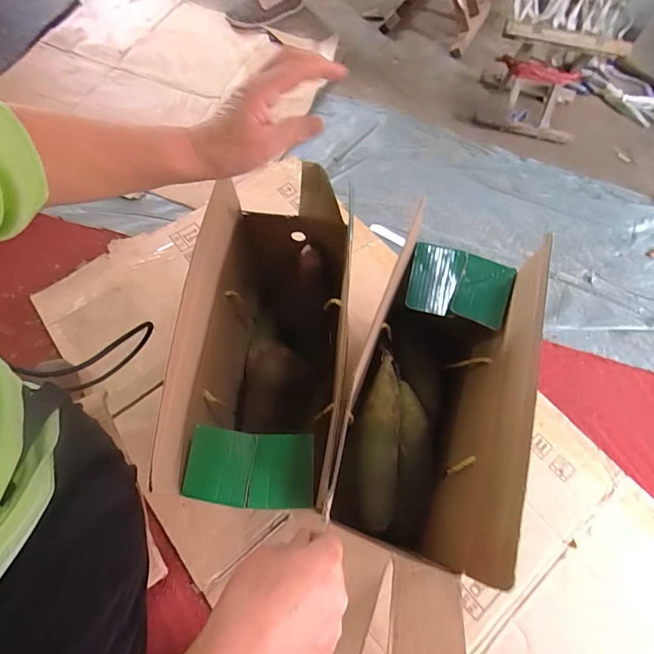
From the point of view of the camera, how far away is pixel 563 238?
0.896m

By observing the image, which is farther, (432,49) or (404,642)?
(432,49)

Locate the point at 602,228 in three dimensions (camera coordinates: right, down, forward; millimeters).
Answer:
(627, -224, 916)

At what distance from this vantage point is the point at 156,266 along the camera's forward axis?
0.814 meters

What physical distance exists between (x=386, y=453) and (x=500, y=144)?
89.1cm

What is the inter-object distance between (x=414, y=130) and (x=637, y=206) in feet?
1.820

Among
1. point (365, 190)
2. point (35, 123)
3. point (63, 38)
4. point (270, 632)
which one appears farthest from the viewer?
point (63, 38)

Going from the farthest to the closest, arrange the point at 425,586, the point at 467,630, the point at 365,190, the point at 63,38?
1. the point at 63,38
2. the point at 365,190
3. the point at 467,630
4. the point at 425,586

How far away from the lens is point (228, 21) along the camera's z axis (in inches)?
46.53

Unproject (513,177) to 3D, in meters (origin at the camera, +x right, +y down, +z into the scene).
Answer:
(0.447, -0.358, 0.965)

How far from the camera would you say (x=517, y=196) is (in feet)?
3.097

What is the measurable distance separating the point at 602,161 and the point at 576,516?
85.9 cm

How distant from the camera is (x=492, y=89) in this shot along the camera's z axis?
1.112 metres

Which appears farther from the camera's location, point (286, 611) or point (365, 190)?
point (365, 190)

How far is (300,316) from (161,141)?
331mm

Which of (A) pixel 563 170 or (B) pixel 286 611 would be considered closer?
(B) pixel 286 611

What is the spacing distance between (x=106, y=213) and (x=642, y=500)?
114.6 centimetres

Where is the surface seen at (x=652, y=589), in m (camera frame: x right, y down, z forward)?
(0.490, 0.396, 0.607)

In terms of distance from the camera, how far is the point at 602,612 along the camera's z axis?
1.956 ft

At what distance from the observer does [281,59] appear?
13.12 inches

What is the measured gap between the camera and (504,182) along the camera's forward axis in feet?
3.146

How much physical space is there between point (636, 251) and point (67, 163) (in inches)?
41.75

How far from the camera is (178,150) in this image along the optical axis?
33.8 cm
